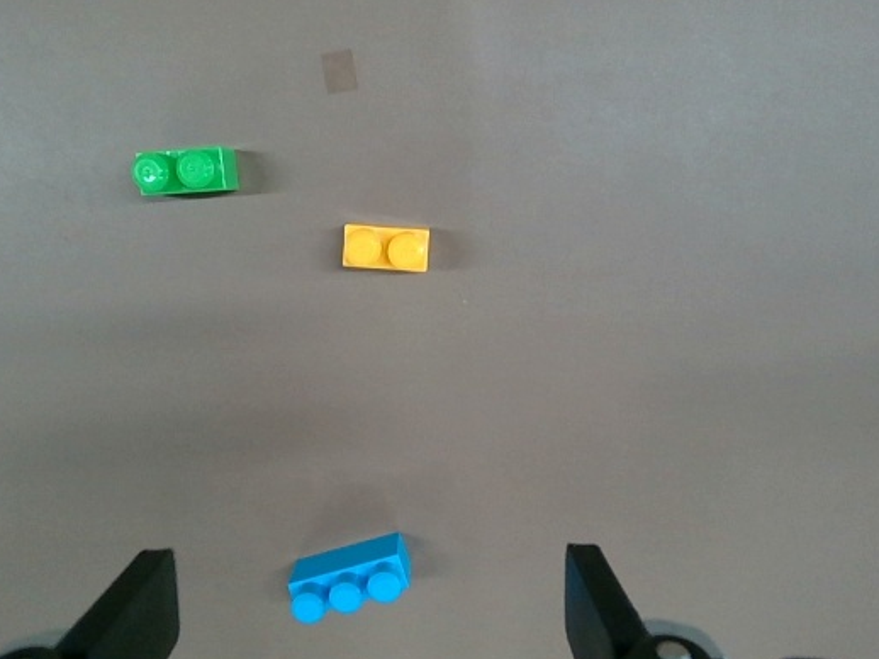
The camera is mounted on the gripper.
Gripper needs to face the small orange-yellow two-stud plastic block. What's the shift across and up/down? Left by 0.9 in / up by 3.1 in
Forward gap along the tool axis between gripper tips and the small orange-yellow two-stud plastic block? 13.1 in
